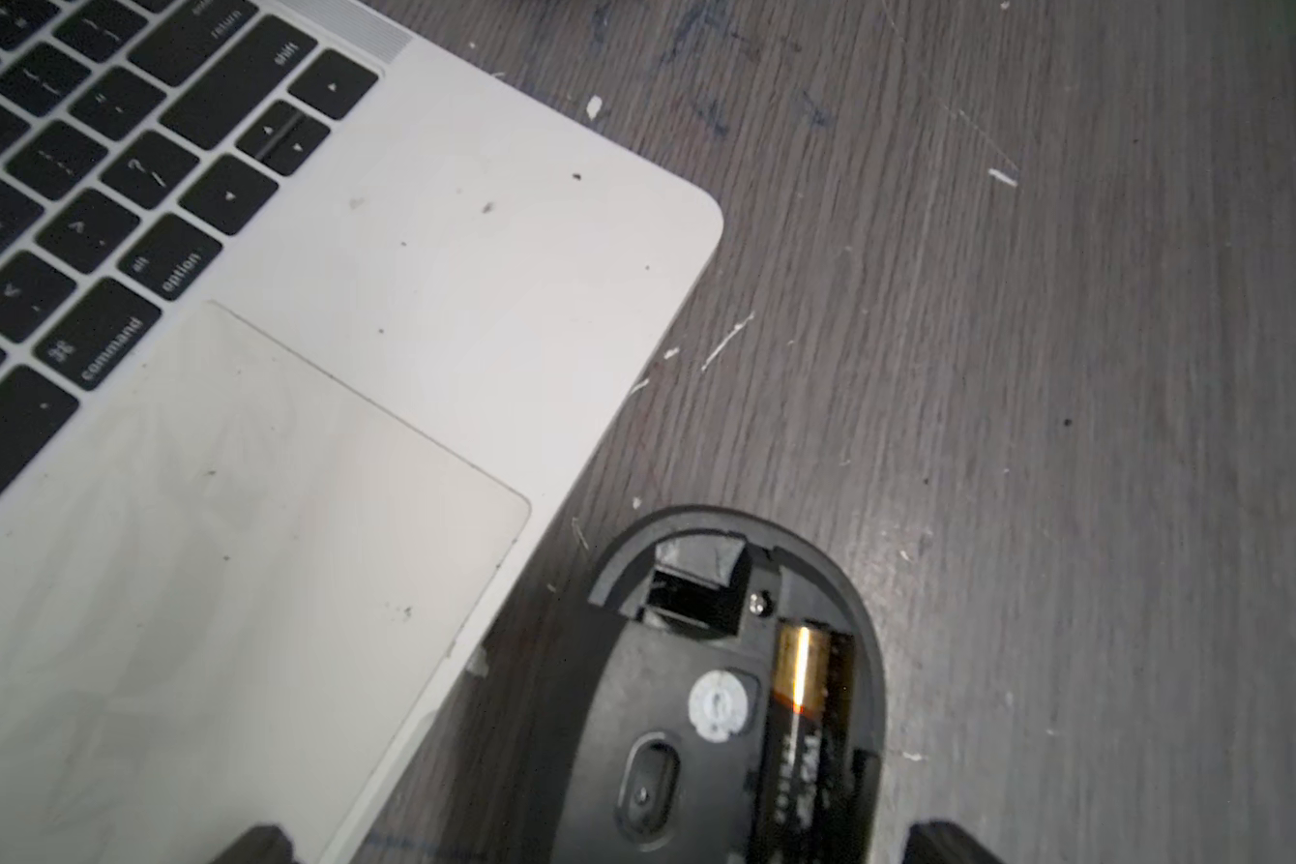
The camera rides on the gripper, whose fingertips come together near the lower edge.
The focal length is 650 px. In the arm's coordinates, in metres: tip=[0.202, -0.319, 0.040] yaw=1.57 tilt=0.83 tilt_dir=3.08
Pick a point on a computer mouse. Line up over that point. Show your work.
Computer mouse: pixel (700, 791)
Spot straight below the gripper: (590, 863)
Offset right in the picture ≈ 0.017 m
Offset up in the picture ≈ 0.009 m
Picture right, in the arm's axes = (cos(yaw), sin(yaw)) = (cos(1.57), sin(1.57)) = (0.001, 1.000)
Picture up, in the arm's axes = (-sin(yaw), cos(yaw)) = (-1.000, 0.001)
Move = offset right * picture right + offset up * picture up = 0.017 * (0.001, 1.000) + 0.009 * (-1.000, 0.001) = (-0.009, 0.017) m
New position = tip + move = (0.202, -0.319) + (-0.009, 0.017) = (0.193, -0.302) m
Distance to move = sqrt((-0.009)^2 + 0.017^2) = 0.019 m
Already lined up (within 0.02 m)? 0.019 < 0.02, so yes
